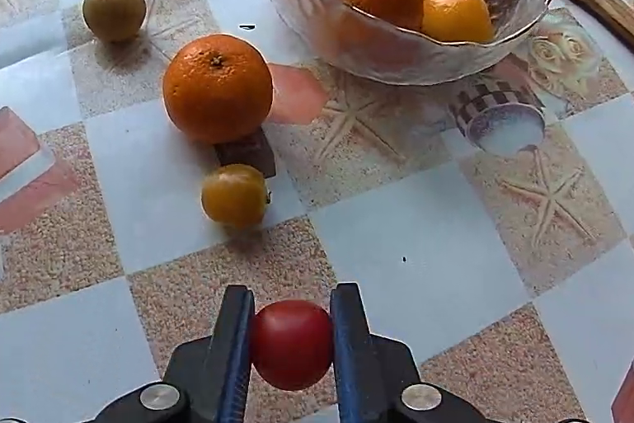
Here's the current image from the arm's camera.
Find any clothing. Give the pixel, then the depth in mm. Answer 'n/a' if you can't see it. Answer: n/a
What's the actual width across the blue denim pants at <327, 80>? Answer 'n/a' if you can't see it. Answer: n/a
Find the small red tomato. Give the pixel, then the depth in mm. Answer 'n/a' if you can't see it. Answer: <292, 345>, 109 mm
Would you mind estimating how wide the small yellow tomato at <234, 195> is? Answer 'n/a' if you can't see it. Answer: ~22 mm
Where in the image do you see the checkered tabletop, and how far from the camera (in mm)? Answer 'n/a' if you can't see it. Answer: <495, 280>, 175 mm
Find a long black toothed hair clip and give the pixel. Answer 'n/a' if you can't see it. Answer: n/a
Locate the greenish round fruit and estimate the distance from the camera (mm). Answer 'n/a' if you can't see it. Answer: <115, 10>, 187 mm
